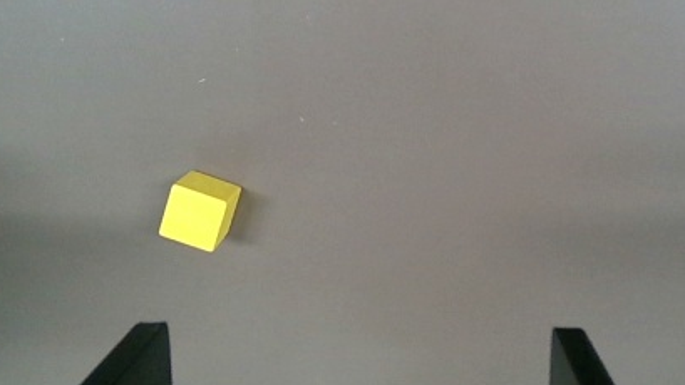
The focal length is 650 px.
Along the camera's viewing axis, the block is fifty-five centimetres out.
Laterally, the block lies away from the gripper tips by sixteen centimetres to the left.
